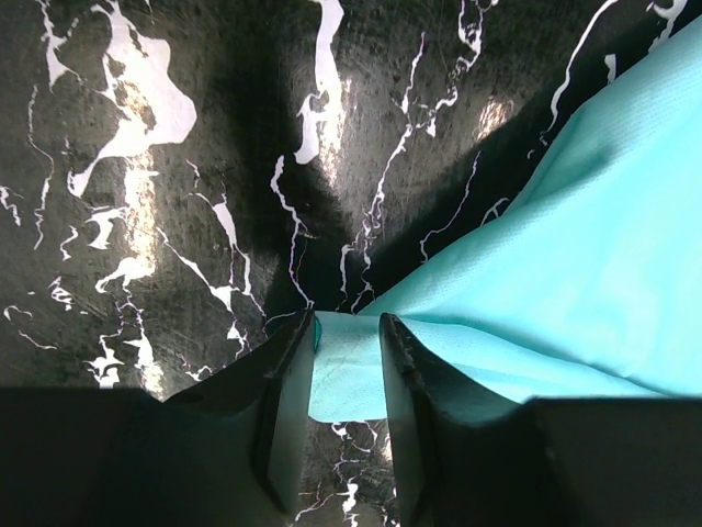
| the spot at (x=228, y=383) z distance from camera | 84 millimeters |
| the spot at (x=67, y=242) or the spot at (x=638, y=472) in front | the spot at (x=638, y=472) |
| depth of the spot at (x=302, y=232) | 164 millimeters |
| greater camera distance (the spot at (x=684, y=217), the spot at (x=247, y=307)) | the spot at (x=684, y=217) |
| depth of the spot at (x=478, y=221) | 181 millimeters |
